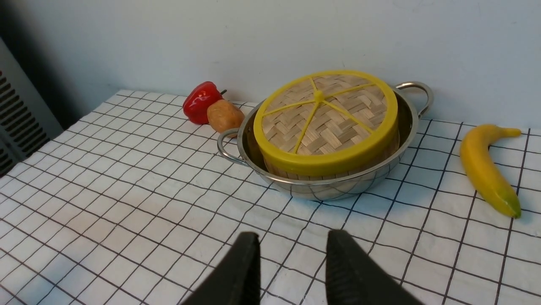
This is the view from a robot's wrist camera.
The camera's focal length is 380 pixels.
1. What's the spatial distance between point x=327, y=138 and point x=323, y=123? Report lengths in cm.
Roughly 2.8cm.
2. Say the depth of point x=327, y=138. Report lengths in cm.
Roughly 53.8cm.
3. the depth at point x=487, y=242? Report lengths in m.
Roughly 0.465m.
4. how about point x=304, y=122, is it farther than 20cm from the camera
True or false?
True.
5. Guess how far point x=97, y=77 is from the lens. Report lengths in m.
Roughly 1.056m.
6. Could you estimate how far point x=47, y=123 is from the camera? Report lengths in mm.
Roughly 1065mm.
